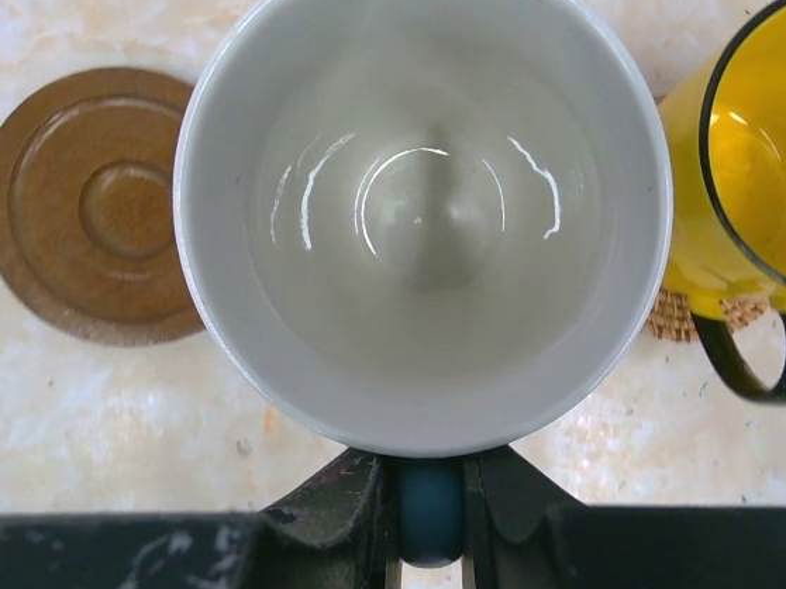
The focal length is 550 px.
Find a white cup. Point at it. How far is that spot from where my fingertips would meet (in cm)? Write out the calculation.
Where the fingertips would meet: at (436, 410), depth ≈ 14.9 cm
White cup: at (424, 189), depth ≈ 13.7 cm
Forward = object depth - fingertip depth = 13.7 - 14.9 = -1.2 cm
Right of the fingertips ≈ -0.3 cm
Down from the fingertips ≈ -5.6 cm
Total distance = √(forward² + right² + down²) = √((-1.2)² + (-0.3)² + (-5.6)²) = 5.7 cm
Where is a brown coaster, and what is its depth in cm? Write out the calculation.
Position in the image: (89, 257)
Edges: (91, 70), (102, 341)
Span in pixels = √((102 - 91)² + (341 - 70)²) = 271 px
True span ≈ 10.5 cm
Distance = focal length × true span / span in pixels = 550 × 10.5 / 271 = 21.3 cm
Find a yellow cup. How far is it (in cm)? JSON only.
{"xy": [783, 130], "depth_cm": 21.8}
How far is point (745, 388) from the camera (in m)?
0.185
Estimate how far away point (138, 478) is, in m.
0.230
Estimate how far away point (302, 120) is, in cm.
10.7
